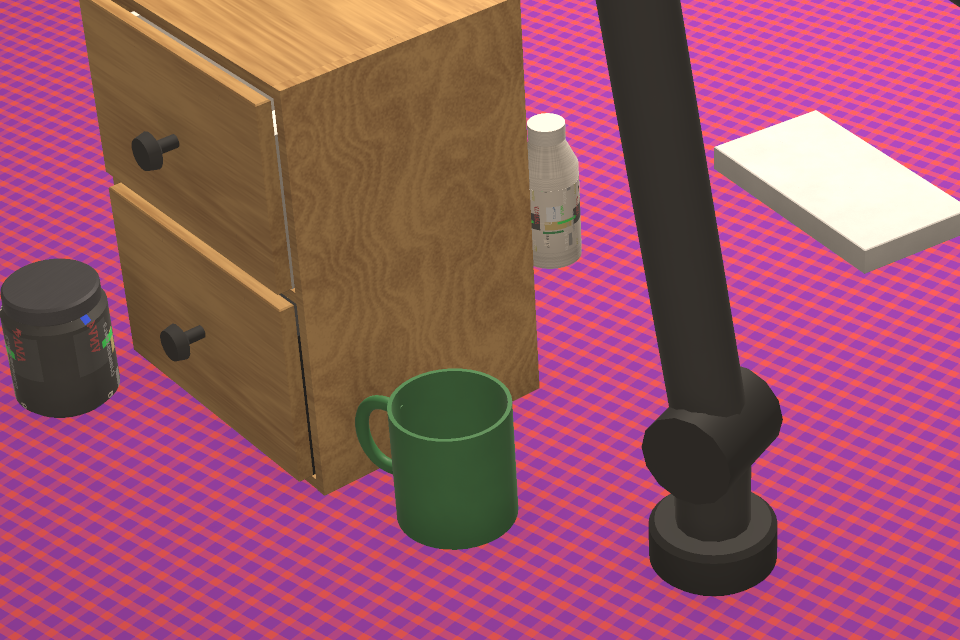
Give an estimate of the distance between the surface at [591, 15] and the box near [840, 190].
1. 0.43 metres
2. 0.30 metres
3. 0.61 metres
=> 1. 0.43 metres
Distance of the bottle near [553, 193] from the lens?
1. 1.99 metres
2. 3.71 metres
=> 1. 1.99 metres
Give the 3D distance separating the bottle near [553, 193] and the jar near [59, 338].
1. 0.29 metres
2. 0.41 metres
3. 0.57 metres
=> 2. 0.41 metres
